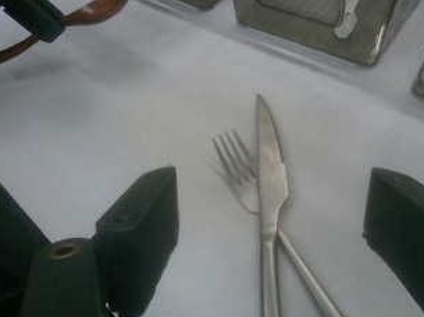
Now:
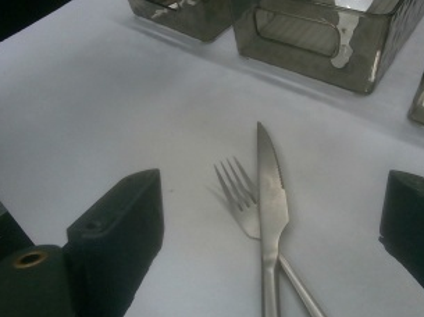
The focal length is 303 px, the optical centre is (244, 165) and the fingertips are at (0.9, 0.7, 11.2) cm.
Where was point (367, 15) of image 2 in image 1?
out of view
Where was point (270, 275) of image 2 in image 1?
[269, 249]
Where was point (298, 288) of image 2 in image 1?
[296, 261]
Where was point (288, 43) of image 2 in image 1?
[290, 11]
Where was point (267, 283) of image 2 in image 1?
[266, 256]
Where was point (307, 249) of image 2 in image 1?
[306, 223]
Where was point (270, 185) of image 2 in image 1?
[269, 159]
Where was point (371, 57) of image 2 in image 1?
[377, 27]
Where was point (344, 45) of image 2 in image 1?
[348, 13]
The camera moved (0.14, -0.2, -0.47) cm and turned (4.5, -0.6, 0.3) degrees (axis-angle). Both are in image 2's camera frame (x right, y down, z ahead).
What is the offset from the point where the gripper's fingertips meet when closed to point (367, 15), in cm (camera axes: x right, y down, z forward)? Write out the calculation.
Same point in image 1: out of view, so can't triangulate
Estimated depth ≈ 21.2 cm
Right of the camera = (x - centre x) * depth / focal length = (367 - 244) * 21.2 / 303 = 8.6 cm
Down from the camera = (y - centre y) * depth / focal length = (15 - 165) * 21.2 / 303 = -10.5 cm
From the fingertips = (right, down, depth) - fingertips = (8.6, -10.5, 21.2) - (0.9, 0.7, 11.2) = (7.7, -11.2, 10.0) cm
Would the fingertips close on that exact spot? no
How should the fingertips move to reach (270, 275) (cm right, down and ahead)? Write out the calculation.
Same point in image 1: (269, 249)
Lens distortion: small
Without the rotation = (269, 249) rotated by (-4.5, 0.6, -0.3) degrees = (273, 275)
Disparity in x = 273 - 270 = 3 px, too small to triangulate
Estimated depth ≈ 18.9 cm
Right of the camera = (x - centre x) * depth / focal length = (270 - 244) * 18.9 / 303 = 1.6 cm
Down from the camera = (y - centre y) * depth / focal length = (275 - 165) * 18.9 / 303 = 6.9 cm
From the fingertips = (right, down, depth) - fingertips = (1.6, 6.9, 18.9) - (0.9, 0.7, 11.2) = (0.7, 6.2, 7.7) cm
Would the fingertips close on that exact spot? no
